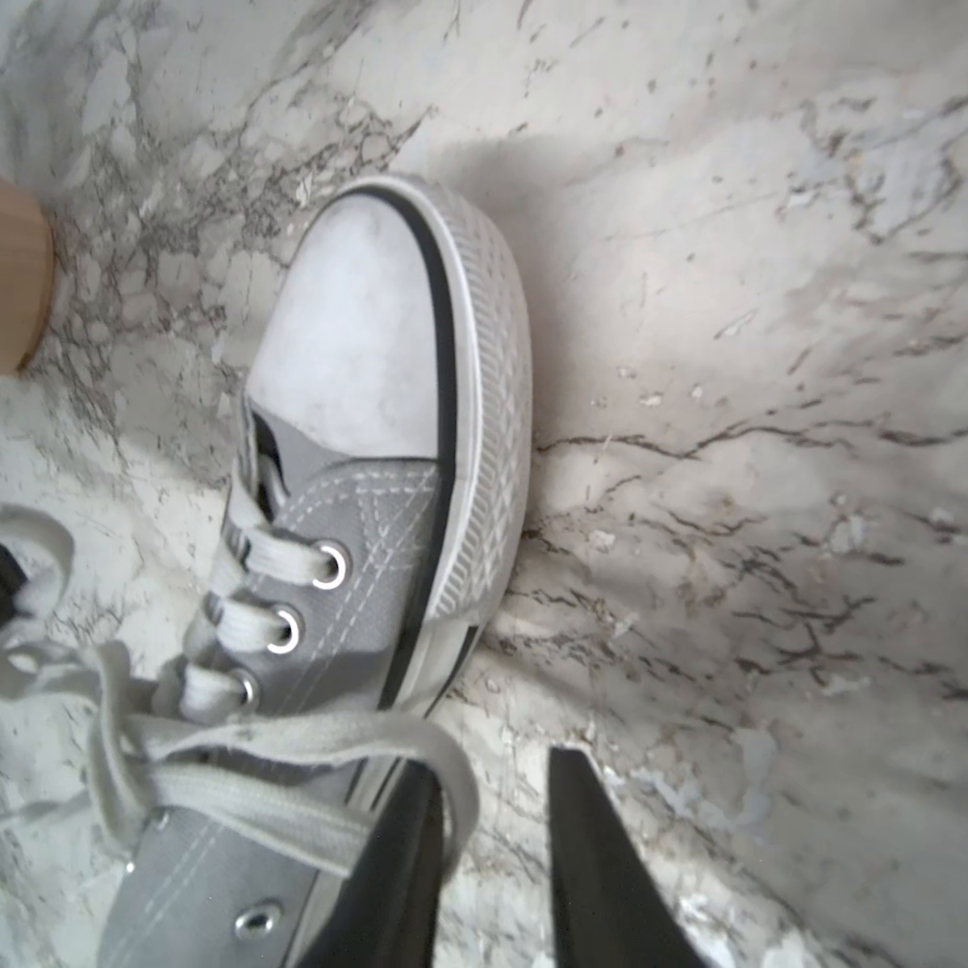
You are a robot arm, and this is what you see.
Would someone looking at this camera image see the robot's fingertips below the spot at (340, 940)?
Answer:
No.
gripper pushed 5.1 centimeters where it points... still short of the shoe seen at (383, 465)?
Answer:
No.
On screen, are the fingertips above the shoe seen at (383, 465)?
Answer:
No.
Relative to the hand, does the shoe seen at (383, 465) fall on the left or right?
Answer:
Left.
